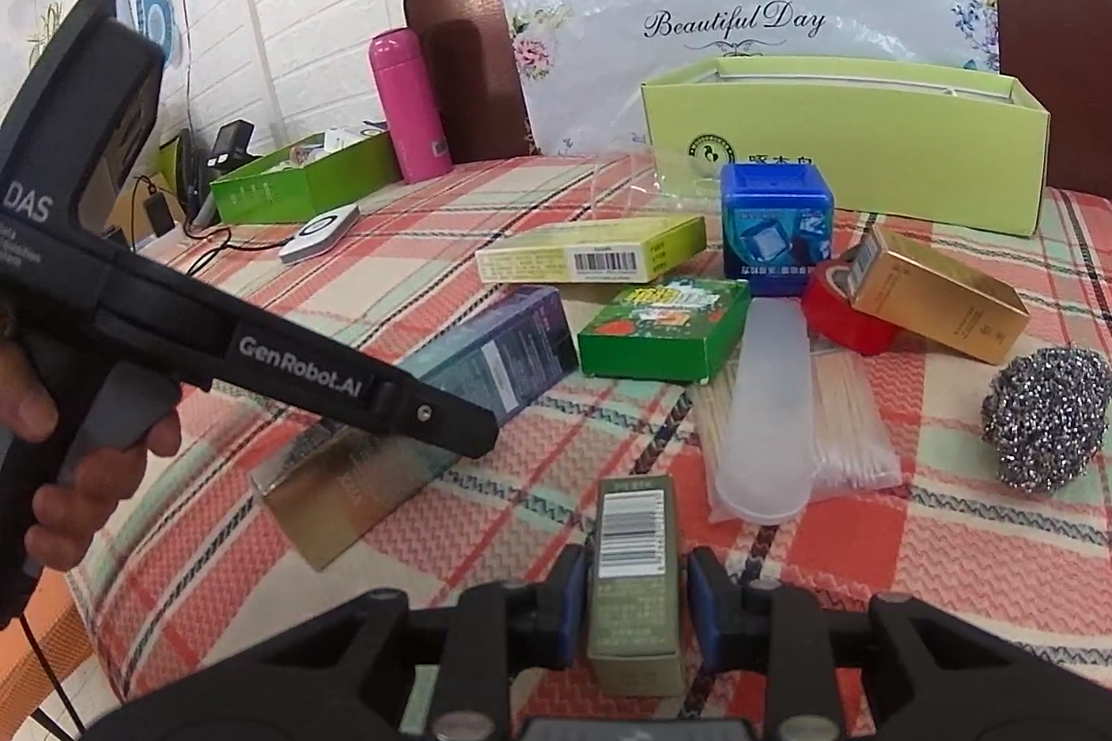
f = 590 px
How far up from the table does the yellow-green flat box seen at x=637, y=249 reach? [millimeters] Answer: 36 mm.
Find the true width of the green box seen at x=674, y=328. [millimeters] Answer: 65 mm.
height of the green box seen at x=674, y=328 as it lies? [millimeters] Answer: 22 mm.
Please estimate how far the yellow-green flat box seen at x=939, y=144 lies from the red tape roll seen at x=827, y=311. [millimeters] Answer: 176 mm.
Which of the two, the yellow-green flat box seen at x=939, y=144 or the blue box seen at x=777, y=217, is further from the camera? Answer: The yellow-green flat box.
